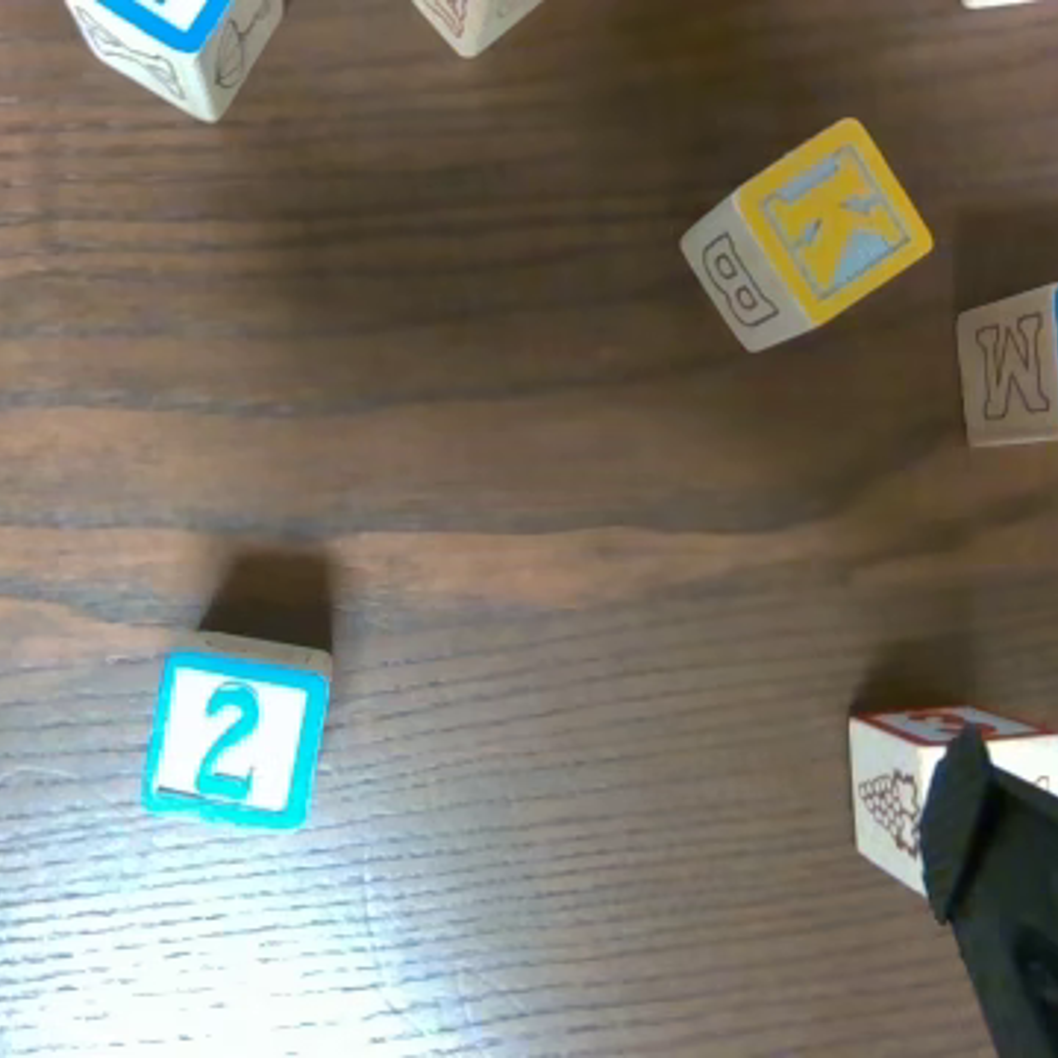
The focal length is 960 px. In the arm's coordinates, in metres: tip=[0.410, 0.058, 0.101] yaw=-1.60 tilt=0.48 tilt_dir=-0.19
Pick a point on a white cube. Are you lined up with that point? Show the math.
White cube: at (894, 739)
Spot straight below the gripper: (384, 714)
Gap right in the picture ≈ 0.102 m
Gap up in the picture ≈ -0.003 m
Picture right, in the arm's axes = (cos(yaw), sin(yaw)) = (cos(-1.60), sin(-1.60)) = (-0.029, -1.000)
Picture up, in the arm's axes = (-sin(yaw), cos(yaw)) = (1.000, -0.029)
Move = gap right * picture right + gap up * picture up = 0.102 * (-0.029, -1.000) + (-0.003) * (1.000, -0.029) = (-0.006, -0.102) m
New position = tip + move = (0.410, 0.058) + (-0.006, -0.102) = (0.404, -0.044) m
Distance to move = sqrt((-0.006)^2 + (-0.102)^2) = 0.102 m
Lined up (within 0.02 m)? 0.102 >= 0.02, so no
